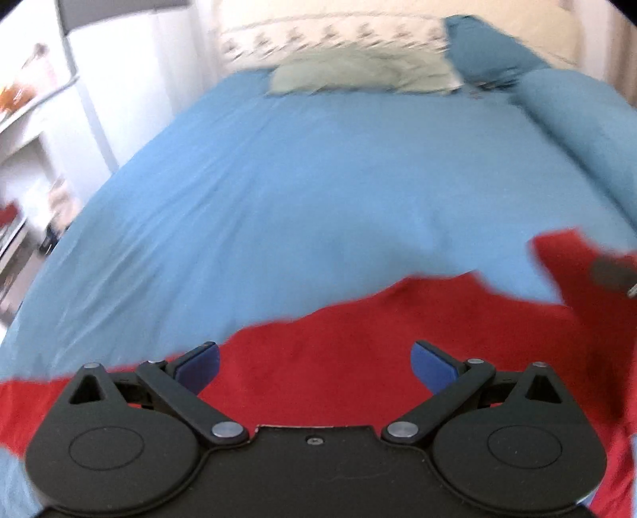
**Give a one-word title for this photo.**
Bedroom

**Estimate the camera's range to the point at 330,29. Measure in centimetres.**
89.5

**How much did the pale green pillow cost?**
Can't tell from the photo.

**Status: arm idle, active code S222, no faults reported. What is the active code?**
The active code is S222.

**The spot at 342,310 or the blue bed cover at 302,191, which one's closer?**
spot at 342,310

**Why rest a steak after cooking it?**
Resting lets the juices settle so the meat stays moist when cut.

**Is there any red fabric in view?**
Yes, there is red fabric in front of the gripper.

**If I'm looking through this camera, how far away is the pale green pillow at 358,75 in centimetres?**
77.4

